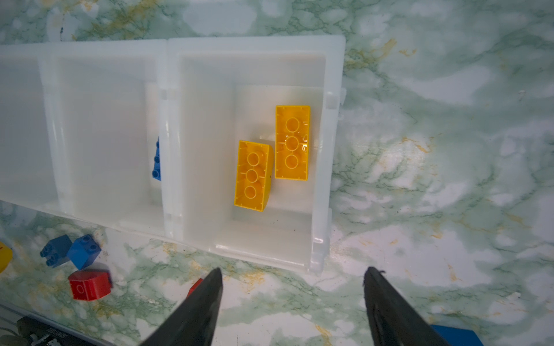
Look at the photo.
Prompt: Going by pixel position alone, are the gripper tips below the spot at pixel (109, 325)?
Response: no

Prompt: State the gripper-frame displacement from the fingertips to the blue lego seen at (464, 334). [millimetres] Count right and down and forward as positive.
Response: [+167, +131, +35]

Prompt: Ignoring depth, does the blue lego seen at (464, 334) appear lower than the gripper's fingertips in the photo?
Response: yes

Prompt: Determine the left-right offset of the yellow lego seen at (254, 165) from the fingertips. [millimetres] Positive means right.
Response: -34

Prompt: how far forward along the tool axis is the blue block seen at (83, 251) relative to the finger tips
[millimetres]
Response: 143

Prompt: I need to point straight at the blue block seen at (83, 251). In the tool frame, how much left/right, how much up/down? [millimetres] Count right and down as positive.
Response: [-303, +141]

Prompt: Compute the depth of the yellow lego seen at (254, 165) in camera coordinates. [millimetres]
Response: 191

